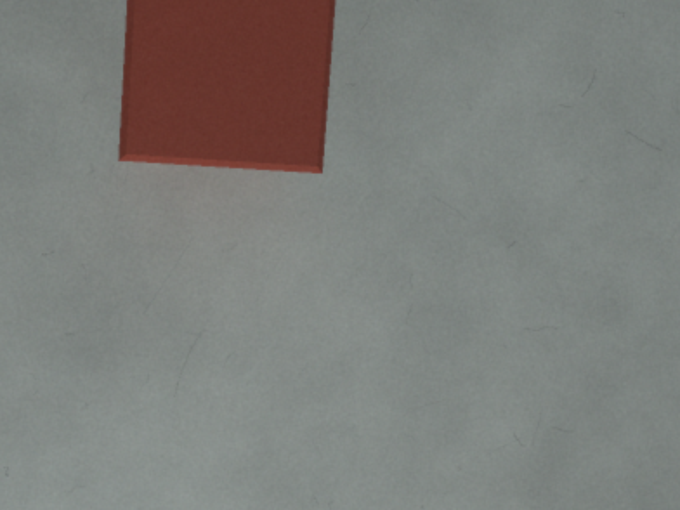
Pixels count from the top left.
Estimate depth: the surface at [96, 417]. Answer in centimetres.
22.4

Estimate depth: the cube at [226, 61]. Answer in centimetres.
17.8

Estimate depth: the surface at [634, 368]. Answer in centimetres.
25.4

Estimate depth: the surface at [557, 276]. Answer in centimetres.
24.6

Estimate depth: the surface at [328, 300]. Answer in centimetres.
23.3

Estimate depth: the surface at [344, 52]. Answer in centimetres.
22.5

